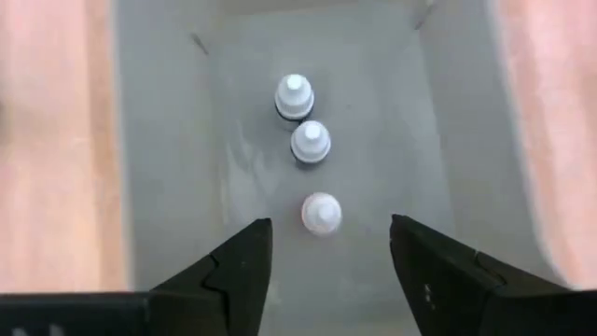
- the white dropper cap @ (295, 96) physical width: 1.7 centimetres.
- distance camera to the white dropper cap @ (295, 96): 12.6 centimetres.
